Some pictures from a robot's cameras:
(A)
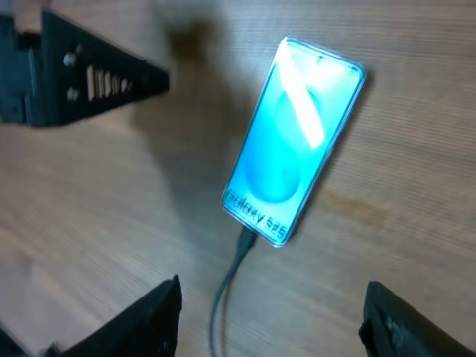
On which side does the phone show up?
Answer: right
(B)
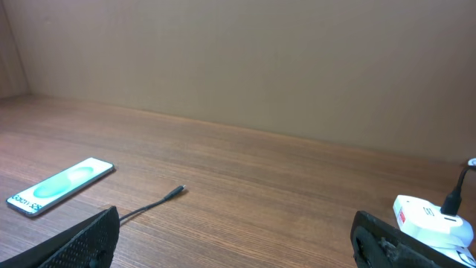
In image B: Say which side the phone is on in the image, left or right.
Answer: left
